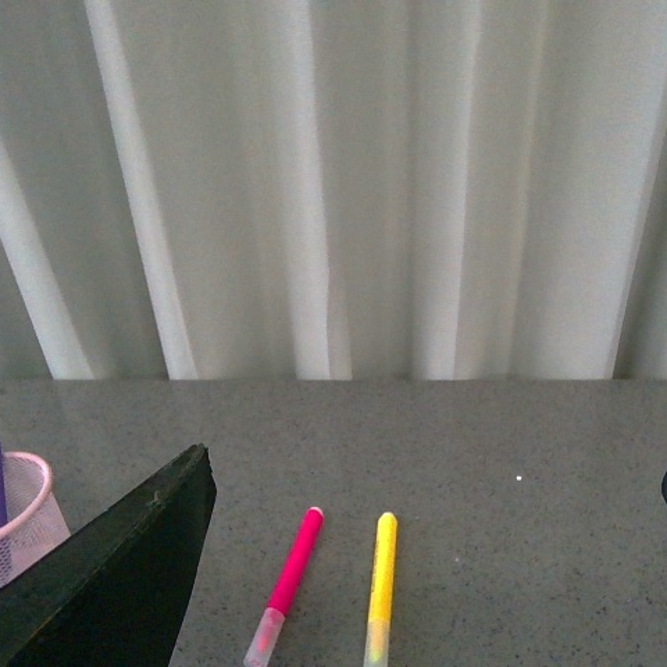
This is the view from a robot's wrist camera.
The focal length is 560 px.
depth at the pink pen - 35.9 centimetres
the pink pen L-R distance from jaws - left by 8.7 centimetres
the pink pen up/down offset (gripper frame) - down by 28.0 centimetres
